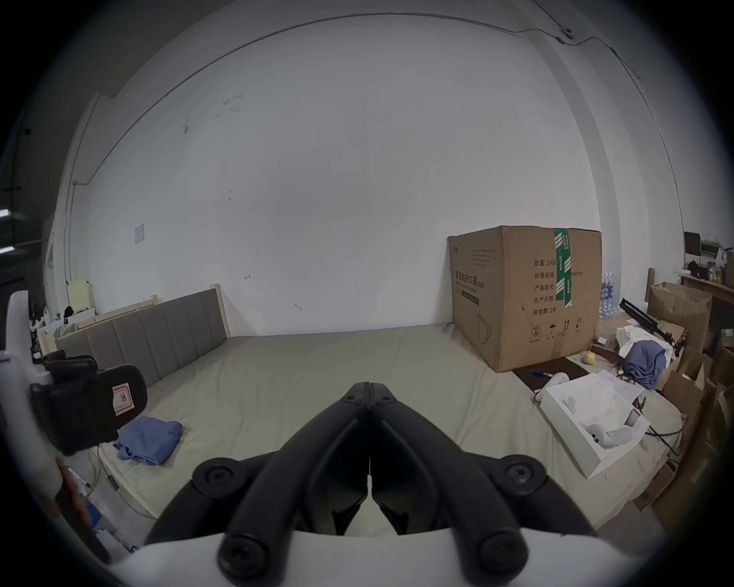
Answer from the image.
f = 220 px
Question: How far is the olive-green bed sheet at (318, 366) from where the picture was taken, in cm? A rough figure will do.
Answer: About 86 centimetres from the camera.

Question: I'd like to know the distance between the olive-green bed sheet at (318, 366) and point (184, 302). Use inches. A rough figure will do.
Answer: My estimate is 35 inches.

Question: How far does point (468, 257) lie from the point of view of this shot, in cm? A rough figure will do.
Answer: Maybe 89 centimetres.

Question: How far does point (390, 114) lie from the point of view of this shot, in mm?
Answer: It's 1047 millimetres away.

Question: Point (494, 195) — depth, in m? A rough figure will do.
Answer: 1.09 metres.

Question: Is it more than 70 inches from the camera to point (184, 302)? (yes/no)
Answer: No.

